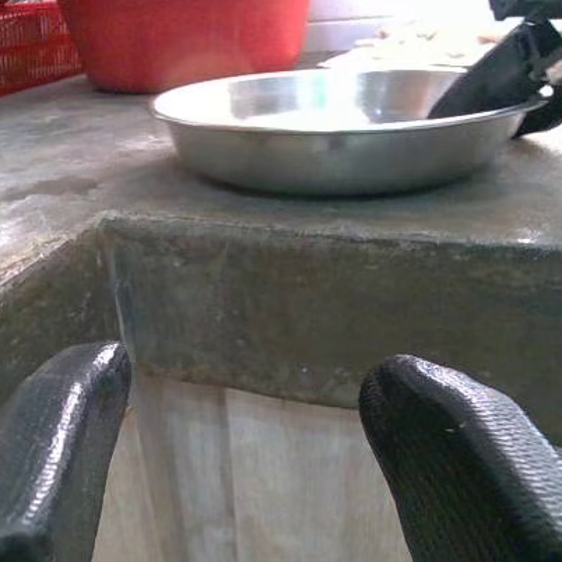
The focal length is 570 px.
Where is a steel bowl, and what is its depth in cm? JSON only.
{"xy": [298, 132], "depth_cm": 19.5}
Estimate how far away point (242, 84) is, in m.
0.315
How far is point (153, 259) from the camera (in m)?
0.227
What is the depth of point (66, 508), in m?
0.064
